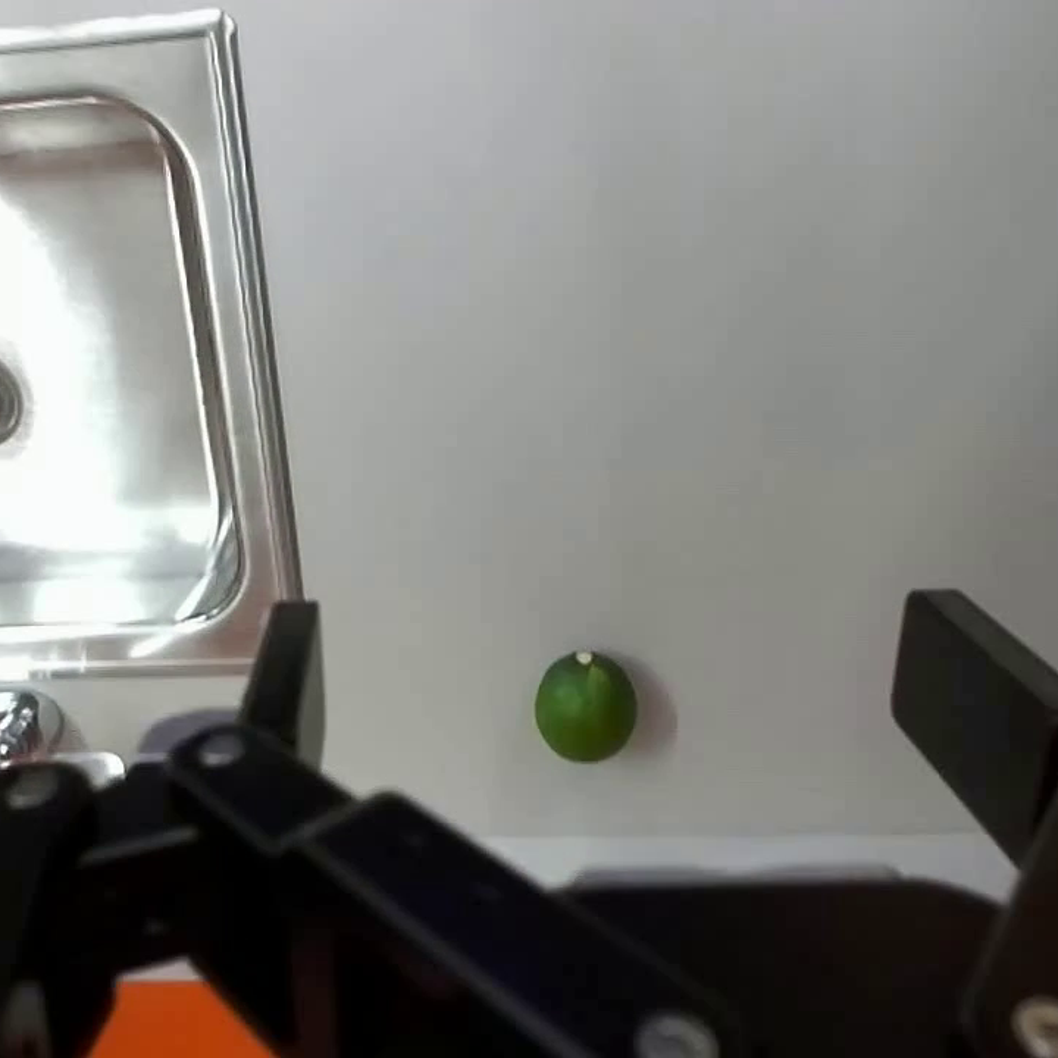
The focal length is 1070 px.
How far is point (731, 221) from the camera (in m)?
0.541
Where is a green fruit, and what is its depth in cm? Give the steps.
Pixel: (588, 707)
Edge pixels: (587, 651), (587, 763)
Apparent span = 763 - 651 = 112 px
Actual span: about 6.4 cm
Depth = focal length * actual span / apparent span = 1070 * 6.4 / 112 = 61.1 cm
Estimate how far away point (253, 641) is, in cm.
65.4
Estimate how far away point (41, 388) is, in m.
0.723
